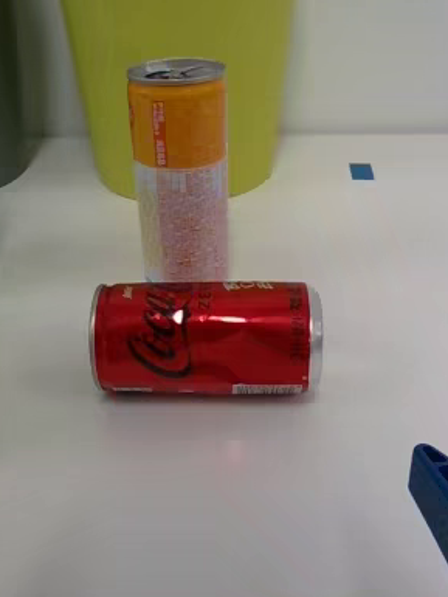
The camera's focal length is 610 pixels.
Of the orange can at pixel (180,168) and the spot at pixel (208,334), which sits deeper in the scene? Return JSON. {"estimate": "orange can at pixel (180,168)"}
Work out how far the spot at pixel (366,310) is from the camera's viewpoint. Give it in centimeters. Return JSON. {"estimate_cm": 35.9}
